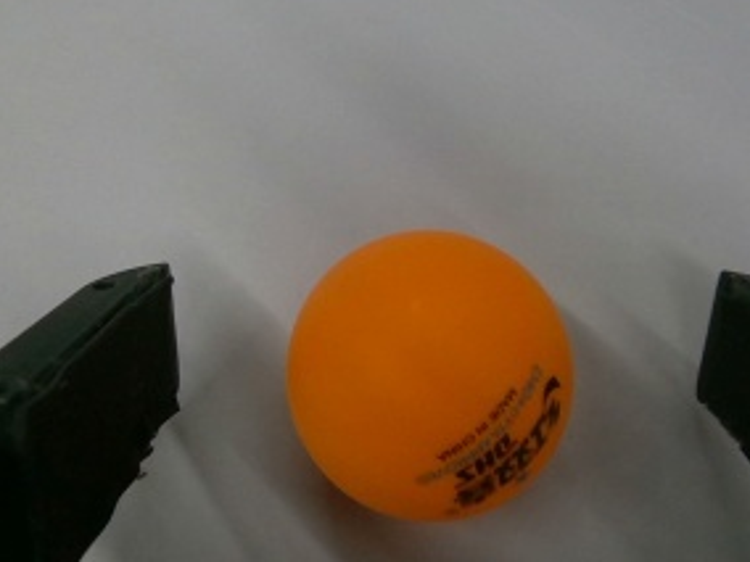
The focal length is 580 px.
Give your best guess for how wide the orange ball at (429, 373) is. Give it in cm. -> 3.7 cm
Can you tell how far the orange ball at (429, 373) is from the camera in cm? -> 6.7 cm
